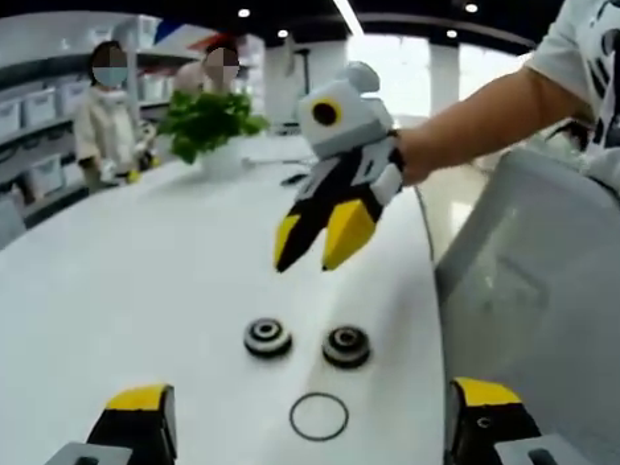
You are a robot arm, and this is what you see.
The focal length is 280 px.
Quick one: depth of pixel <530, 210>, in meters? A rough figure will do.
0.23 m
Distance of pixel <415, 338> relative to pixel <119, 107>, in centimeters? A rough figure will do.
162 cm
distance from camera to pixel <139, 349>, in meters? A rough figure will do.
0.23 m
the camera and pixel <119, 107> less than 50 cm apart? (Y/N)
N
